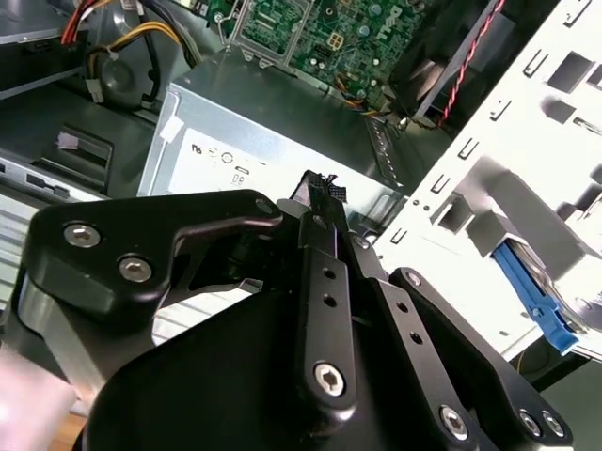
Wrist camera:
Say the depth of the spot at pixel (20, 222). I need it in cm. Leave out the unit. 23.0
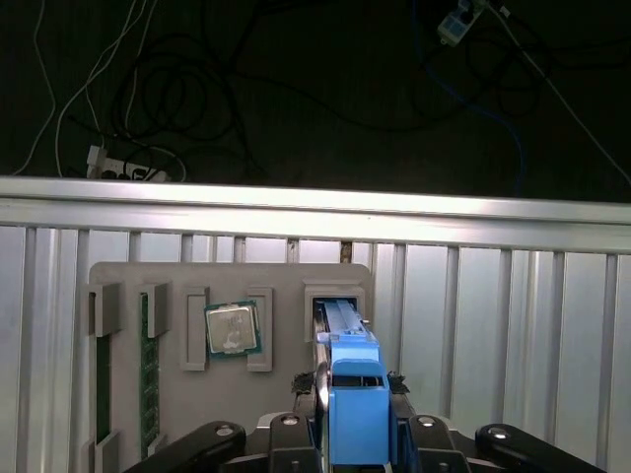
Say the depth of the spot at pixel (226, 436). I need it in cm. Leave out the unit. 10.2
